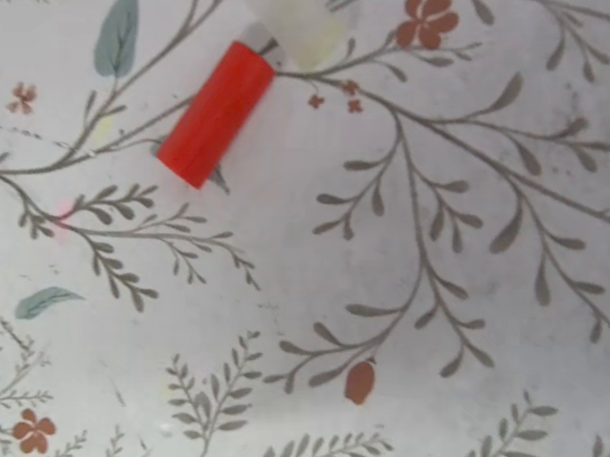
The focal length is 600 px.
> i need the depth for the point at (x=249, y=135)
17.7 centimetres
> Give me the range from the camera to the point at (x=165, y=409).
17.3 centimetres
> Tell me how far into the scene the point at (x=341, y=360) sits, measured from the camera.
17.1 centimetres
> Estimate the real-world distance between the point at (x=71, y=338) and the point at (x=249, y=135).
8.1 centimetres
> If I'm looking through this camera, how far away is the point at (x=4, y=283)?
17.9 centimetres
